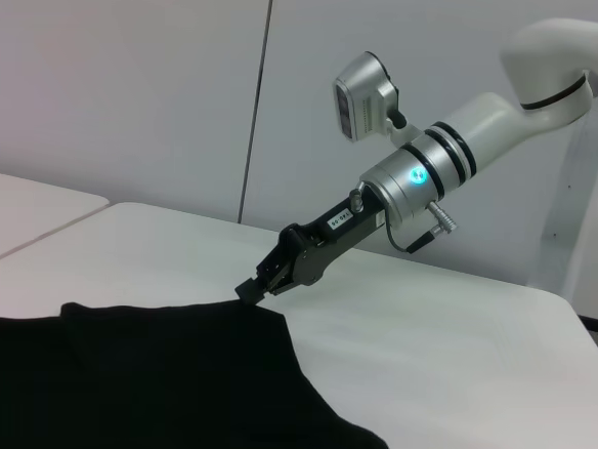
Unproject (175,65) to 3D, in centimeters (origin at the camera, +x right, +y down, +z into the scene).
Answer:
(-15.3, -19.7, 77.4)

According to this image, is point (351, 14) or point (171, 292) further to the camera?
point (351, 14)

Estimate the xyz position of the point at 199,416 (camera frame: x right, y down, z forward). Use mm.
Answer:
(-61, 118, 382)

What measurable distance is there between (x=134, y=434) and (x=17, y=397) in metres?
0.079

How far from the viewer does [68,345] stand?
43.7 centimetres

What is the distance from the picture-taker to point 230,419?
38.5cm

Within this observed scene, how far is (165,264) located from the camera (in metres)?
0.631

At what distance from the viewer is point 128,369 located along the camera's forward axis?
0.421 m

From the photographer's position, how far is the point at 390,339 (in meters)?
0.551

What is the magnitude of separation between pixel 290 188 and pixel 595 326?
1534 millimetres

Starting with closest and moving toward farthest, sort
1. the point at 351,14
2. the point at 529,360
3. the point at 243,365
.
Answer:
the point at 243,365
the point at 529,360
the point at 351,14

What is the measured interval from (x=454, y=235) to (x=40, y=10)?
1.916 feet

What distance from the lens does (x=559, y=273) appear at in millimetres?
1694

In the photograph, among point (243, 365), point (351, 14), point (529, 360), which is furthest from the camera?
point (351, 14)

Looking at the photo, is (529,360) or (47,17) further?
(47,17)

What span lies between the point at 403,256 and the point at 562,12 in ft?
1.079

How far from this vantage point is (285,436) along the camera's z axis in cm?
37.9

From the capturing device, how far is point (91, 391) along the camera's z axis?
1.286 ft

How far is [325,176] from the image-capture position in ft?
2.595

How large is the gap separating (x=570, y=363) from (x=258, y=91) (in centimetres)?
45.9

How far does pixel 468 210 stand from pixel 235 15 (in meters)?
0.368

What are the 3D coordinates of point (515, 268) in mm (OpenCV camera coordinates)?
(270, 54, 788)

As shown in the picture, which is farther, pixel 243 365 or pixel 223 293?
pixel 223 293
